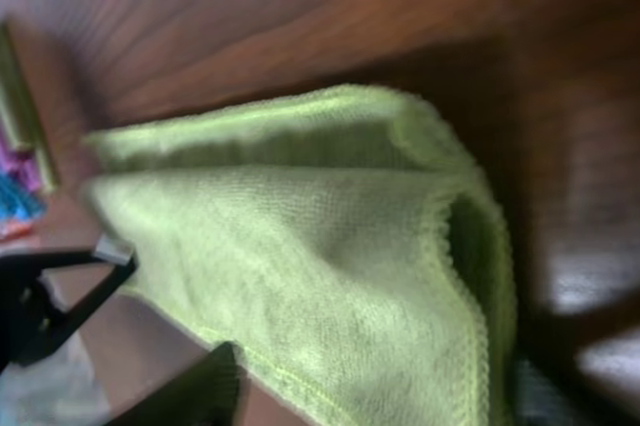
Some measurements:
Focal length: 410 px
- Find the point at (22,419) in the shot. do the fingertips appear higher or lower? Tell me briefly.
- In the shot, the fingertips appear higher than the point at (22,419).
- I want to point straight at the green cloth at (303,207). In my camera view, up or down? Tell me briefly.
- Up, as the camera sees it.
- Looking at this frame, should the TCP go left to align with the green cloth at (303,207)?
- yes
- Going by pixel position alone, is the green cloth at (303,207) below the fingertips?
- No.
